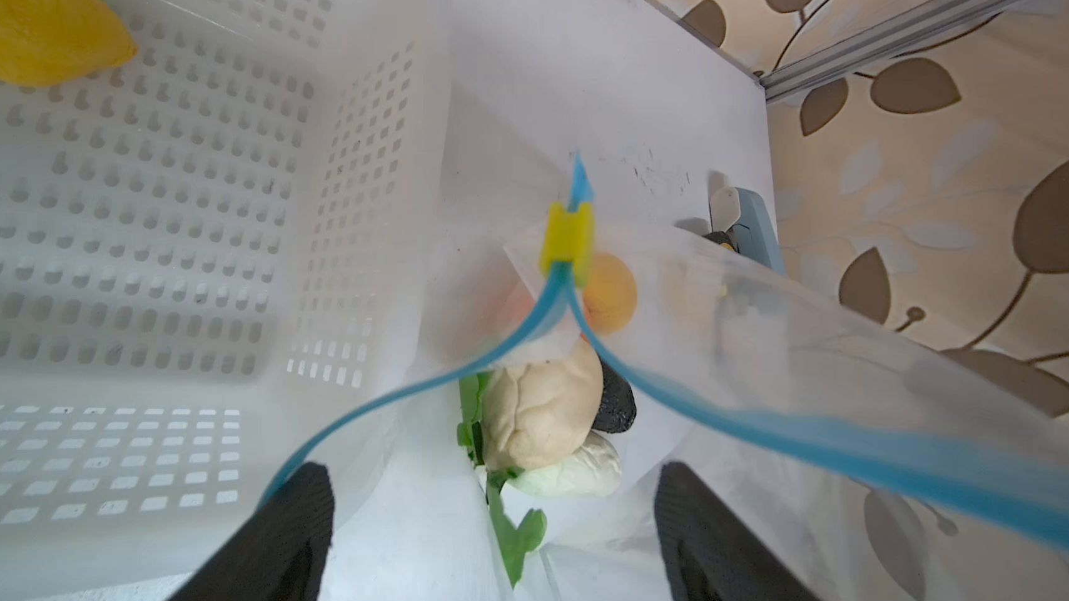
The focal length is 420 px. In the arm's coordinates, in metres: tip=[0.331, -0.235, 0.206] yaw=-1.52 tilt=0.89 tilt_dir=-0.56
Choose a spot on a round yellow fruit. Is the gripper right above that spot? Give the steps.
Round yellow fruit: pixel (24, 16)
Spot straight below the gripper: (360, 433)
Gap right in the image ≈ -0.130 m
Gap up in the image ≈ 0.154 m
Image right, in the arm's axes = (cos(yaw), sin(yaw)) = (cos(-1.52), sin(-1.52)) = (0.051, -0.999)
Image up, in the arm's axes = (-sin(yaw), cos(yaw)) = (0.999, 0.051)
Move = gap right × image right + gap up × image up = -0.130 × (0.051, -0.999) + 0.154 × (0.999, 0.051) = (0.147, 0.138) m
Goal = tip + move = (0.331, -0.235) + (0.147, 0.138) = (0.478, -0.097) m
Length of the move = √(0.147² + 0.138²) = 0.202 m
Lined up (within 0.02 m)? 0.202 ≥ 0.02, so no
